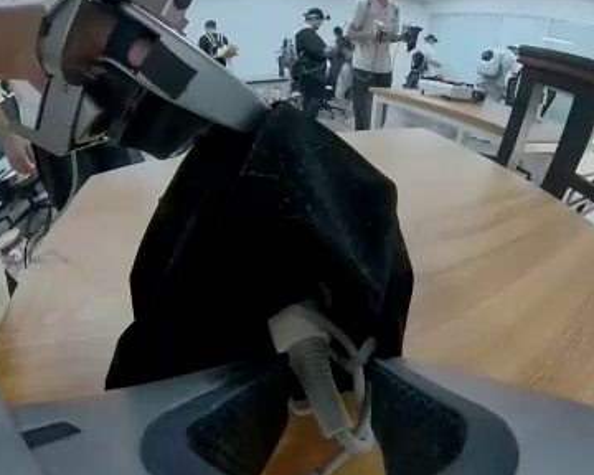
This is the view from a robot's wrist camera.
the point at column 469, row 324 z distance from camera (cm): 15.9
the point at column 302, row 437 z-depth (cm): 12.3
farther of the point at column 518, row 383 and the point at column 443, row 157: point at column 443, row 157
